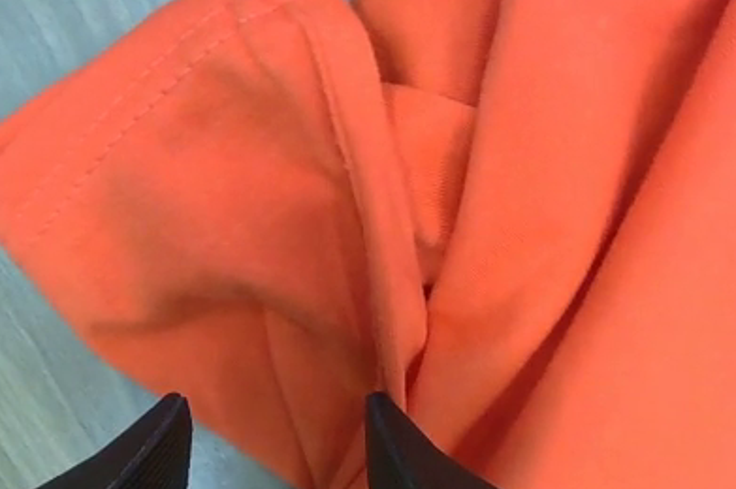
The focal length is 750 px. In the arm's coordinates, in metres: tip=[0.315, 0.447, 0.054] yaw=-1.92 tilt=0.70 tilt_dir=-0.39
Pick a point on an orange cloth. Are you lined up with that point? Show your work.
Orange cloth: at (558, 189)
Where the gripper would land if it went straight down: (275, 403)
Gap right in the picture ≈ 0.047 m
Gap up in the picture ≈ 0.043 m
Picture right, in the arm's axes = (cos(yaw), sin(yaw)) = (cos(-1.92), sin(-1.92)) = (-0.342, -0.940)
Picture up, in the arm's axes = (-sin(yaw), cos(yaw)) = (0.940, -0.342)
Move = gap right × picture right + gap up × picture up = 0.047 × (-0.342, -0.940) + 0.043 × (0.940, -0.342) = (0.024, -0.059) m
Target = tip + move = (0.315, 0.447) + (0.024, -0.059) = (0.339, 0.388) m
Length of the move = √(0.024² + (-0.059)²) = 0.064 m
Lined up (within 0.02 m)? 0.064 ≥ 0.02, so no
